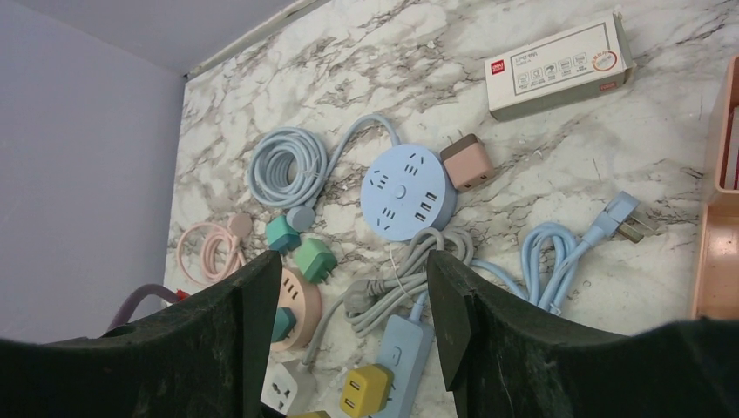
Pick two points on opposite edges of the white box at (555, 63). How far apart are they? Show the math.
Real size ≈ 6.1 cm
Opposite edges: (546, 38), (569, 102)
Apparent size = √((569 - 546)² + (102 - 38)²) = 68 px
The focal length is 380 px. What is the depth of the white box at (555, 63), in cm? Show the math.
Distance = focal length × real size / apparent size = 380 × 6.1 / 68 = 34.1 cm
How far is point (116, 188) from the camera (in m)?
0.729
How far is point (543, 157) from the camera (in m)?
0.359
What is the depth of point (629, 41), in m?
0.331
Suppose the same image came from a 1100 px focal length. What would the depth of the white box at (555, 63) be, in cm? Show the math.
Distance = focal length × real size / apparent size = 1100 × 6.1 / 68 = 98.7 cm
